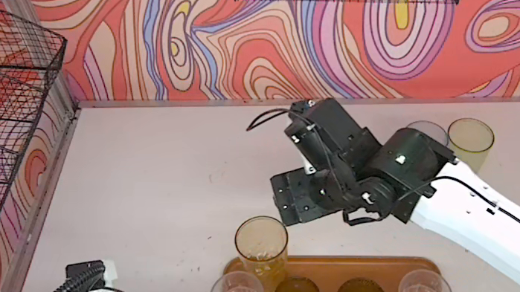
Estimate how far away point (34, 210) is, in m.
1.10
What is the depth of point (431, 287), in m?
0.89
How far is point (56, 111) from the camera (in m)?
1.23
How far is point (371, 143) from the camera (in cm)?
57.9
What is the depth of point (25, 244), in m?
1.06
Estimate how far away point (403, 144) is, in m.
0.54
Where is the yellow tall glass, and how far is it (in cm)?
(260, 240), 84.1 cm
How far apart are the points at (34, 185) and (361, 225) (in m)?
0.81
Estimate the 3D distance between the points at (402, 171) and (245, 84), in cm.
77.8
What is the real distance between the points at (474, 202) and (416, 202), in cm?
5.2
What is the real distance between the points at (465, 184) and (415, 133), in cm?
7.9
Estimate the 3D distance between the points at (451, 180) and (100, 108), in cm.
99.5
